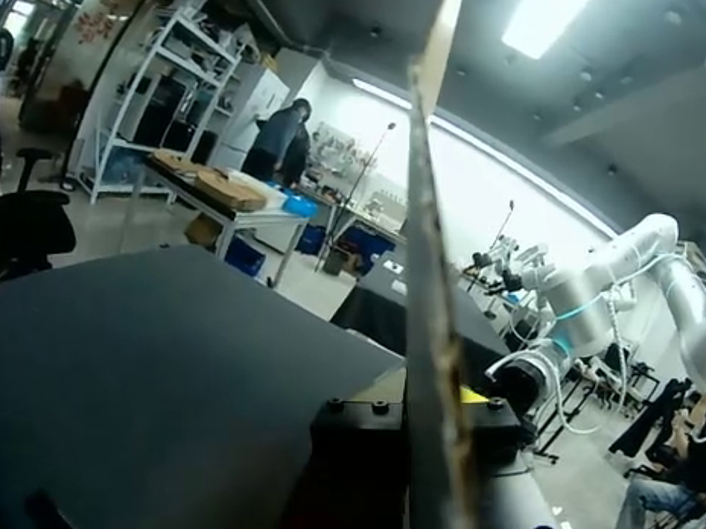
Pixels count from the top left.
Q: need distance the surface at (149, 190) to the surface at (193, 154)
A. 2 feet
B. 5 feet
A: A.
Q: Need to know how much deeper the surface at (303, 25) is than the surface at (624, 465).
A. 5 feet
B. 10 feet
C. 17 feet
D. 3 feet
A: A.
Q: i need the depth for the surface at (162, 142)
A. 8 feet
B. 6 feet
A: A.
